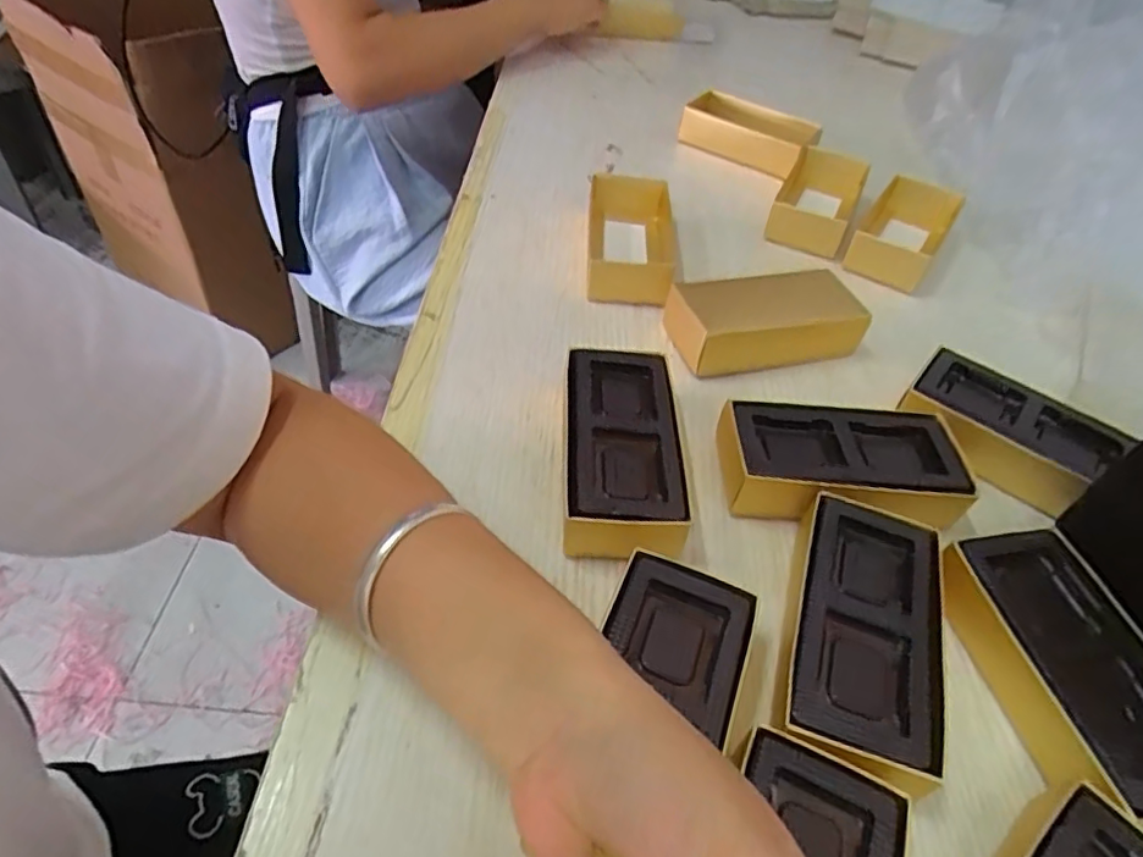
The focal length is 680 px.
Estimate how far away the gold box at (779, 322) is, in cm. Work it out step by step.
Edges: (666, 334), (870, 313)
Physical span: about 12.5 cm
Apparent span = sqrt((870 - 666)^2 + (334 - 313)^2) = 205 px
Depth = focal length * physical span / apparent span = 680 * 12.5 / 205 = 41.5 cm
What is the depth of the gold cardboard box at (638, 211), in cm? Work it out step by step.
Edges: (631, 176), (631, 304)
Physical span: about 9.1 cm
Apparent span = 304 - 176 = 128 px
Depth = focal length * physical span / apparent span = 680 * 9.1 / 128 = 48.3 cm
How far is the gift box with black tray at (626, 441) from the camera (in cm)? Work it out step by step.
Edges: (629, 351), (625, 559)
Physical span: about 10.4 cm
Apparent span = sqrt((629 - 625)^2 + (559 - 351)^2) = 208 px
Depth = focal length * physical span / apparent span = 680 * 10.4 / 208 = 34.0 cm
